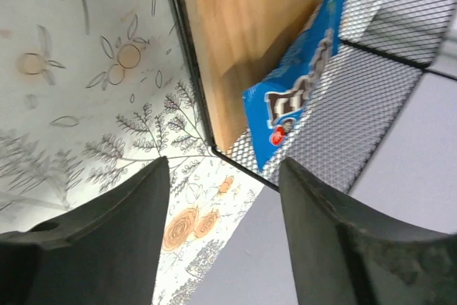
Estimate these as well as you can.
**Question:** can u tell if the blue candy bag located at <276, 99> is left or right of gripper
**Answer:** right

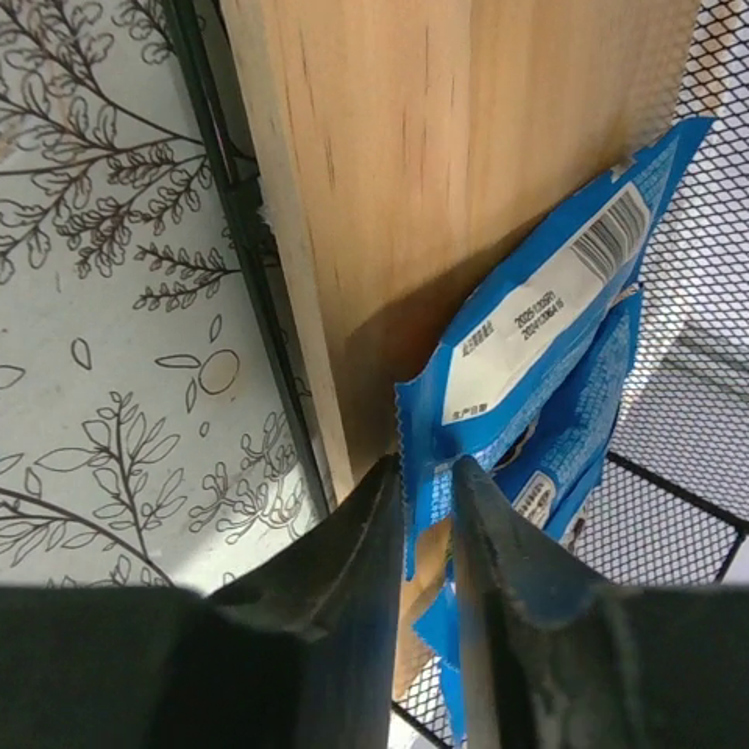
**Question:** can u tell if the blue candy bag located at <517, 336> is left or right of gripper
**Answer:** right

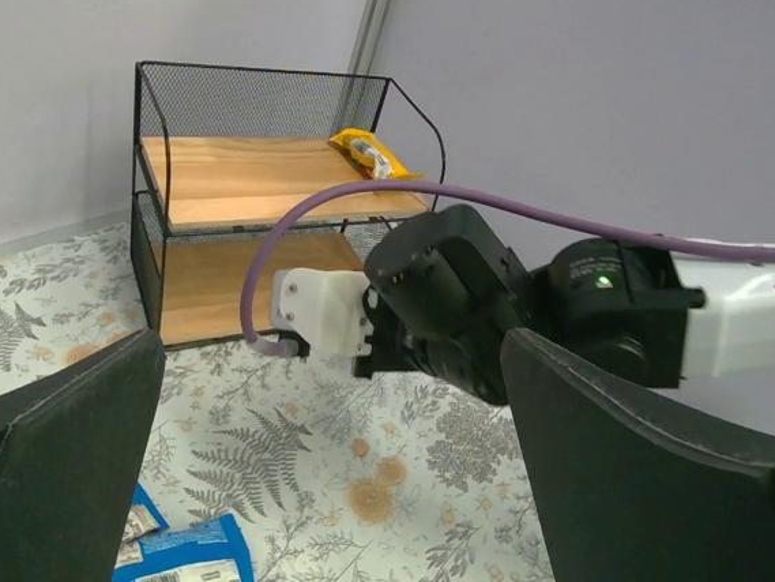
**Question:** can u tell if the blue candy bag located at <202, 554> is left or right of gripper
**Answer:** left

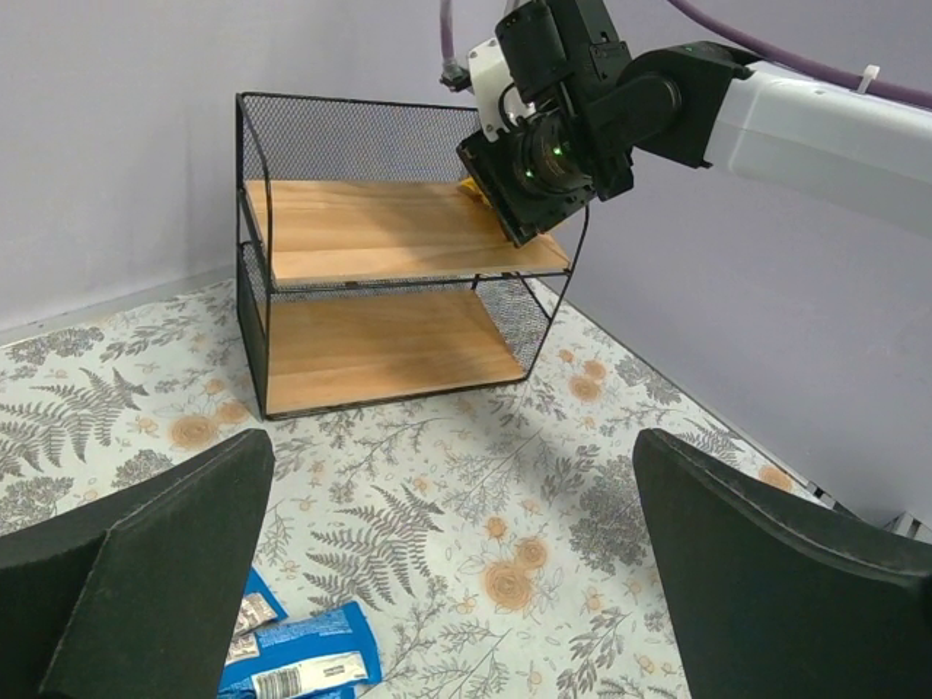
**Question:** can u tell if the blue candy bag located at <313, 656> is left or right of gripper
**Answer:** left

